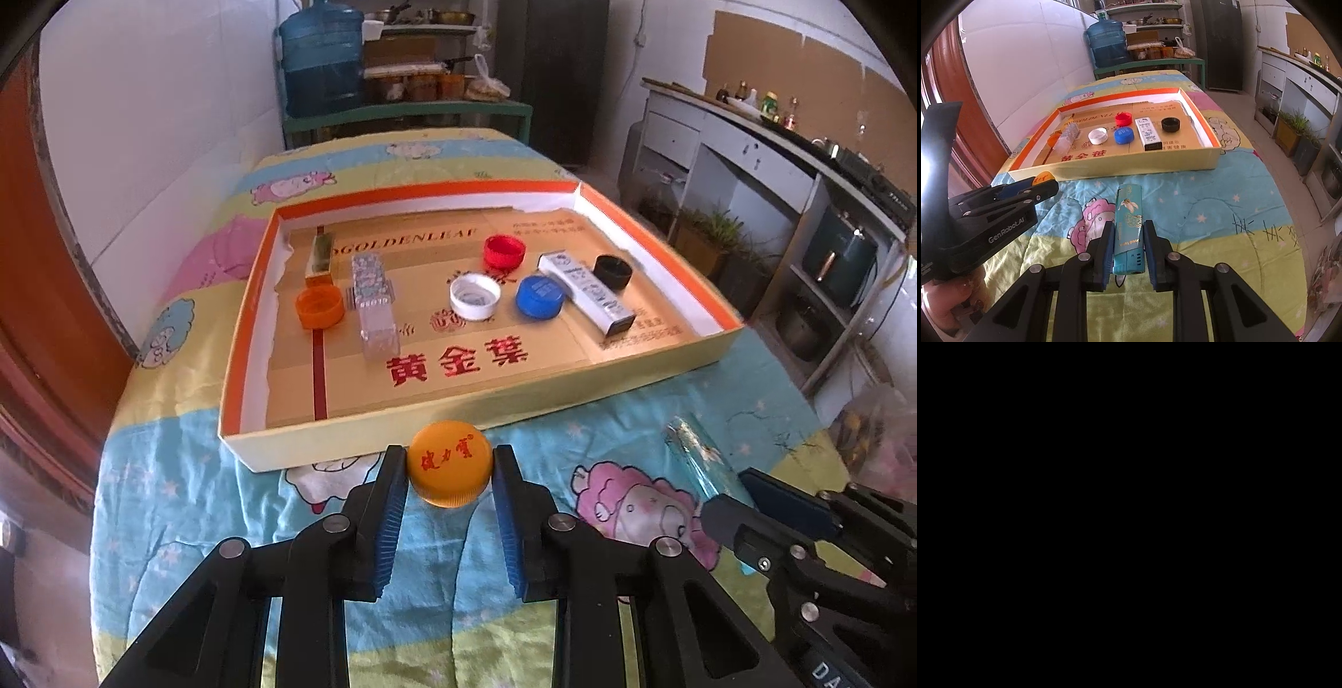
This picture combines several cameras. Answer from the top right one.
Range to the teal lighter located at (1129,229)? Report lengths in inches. ~4.5 in
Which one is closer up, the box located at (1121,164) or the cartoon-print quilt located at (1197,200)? the cartoon-print quilt
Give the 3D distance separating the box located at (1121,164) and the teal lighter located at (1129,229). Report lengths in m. ~0.088 m
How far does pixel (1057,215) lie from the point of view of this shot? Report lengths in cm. ~17.4 cm
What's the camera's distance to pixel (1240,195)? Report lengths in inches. ~5.8 in
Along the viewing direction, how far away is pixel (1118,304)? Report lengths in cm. ~10.4 cm
